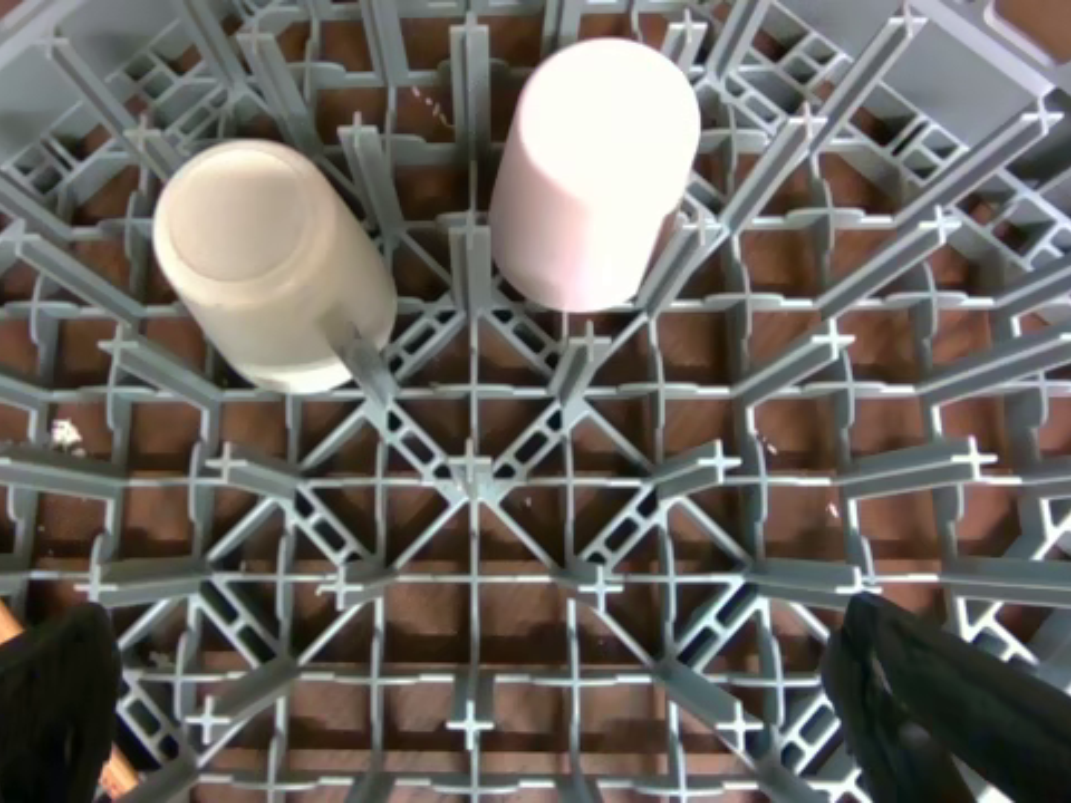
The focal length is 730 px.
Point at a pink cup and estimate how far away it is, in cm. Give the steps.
Location: (599, 152)
Edge pixels: (504, 149), (678, 199)
Size in pixels = √((678 − 504)² + (199 − 149)²) = 181 px
True size ≈ 5.7 cm
Distance from the camera = focal length × true size / size in pixels = 730 × 5.7 / 181 = 23.0 cm
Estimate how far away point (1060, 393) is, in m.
0.293
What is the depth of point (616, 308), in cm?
30.9
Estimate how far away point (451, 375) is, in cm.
31.0
